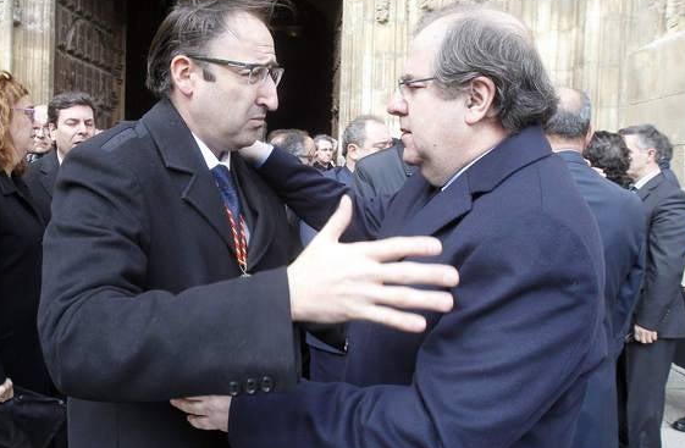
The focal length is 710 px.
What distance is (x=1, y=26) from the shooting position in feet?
29.7

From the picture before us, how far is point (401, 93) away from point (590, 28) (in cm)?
650

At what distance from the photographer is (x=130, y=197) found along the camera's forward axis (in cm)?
130

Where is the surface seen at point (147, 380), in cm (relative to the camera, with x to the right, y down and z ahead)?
(-28, 22, 101)

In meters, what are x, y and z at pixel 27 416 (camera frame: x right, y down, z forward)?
(-1.08, 0.66, 2.39)

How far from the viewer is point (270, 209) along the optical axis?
1.71m

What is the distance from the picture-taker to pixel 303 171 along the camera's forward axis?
193cm

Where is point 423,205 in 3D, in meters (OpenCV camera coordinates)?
(0.17, -0.04, 1.51)

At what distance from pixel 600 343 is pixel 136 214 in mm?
948

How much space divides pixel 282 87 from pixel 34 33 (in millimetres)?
9253

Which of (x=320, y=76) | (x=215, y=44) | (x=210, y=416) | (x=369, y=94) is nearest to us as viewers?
(x=210, y=416)

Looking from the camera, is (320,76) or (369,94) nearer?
(369,94)

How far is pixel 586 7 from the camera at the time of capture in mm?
7291

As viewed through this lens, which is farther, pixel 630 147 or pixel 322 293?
pixel 630 147

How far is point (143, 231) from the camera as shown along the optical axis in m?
1.30

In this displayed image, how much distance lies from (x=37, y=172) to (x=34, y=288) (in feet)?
4.22

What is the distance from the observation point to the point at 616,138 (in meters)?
4.28

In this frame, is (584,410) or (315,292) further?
(584,410)

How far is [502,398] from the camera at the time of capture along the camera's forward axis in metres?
1.14

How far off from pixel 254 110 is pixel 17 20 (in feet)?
29.7

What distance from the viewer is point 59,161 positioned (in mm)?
3891

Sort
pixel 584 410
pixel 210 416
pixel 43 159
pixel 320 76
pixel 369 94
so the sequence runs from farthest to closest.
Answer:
pixel 320 76, pixel 369 94, pixel 43 159, pixel 584 410, pixel 210 416

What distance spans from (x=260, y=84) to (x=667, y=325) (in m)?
3.74
